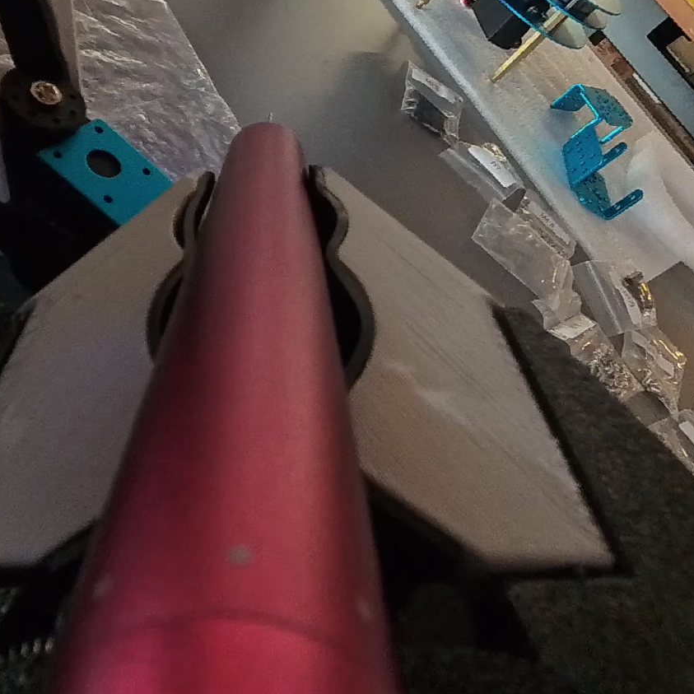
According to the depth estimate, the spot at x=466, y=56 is 42.5 cm from the camera.
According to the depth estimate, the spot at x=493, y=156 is 35.6 cm from the camera.
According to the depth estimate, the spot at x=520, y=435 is 8.1 cm from the camera.
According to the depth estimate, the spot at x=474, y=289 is 10.1 cm from the camera.
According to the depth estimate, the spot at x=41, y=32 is 13.7 cm from the camera.
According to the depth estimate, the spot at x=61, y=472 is 7.1 cm from the camera.
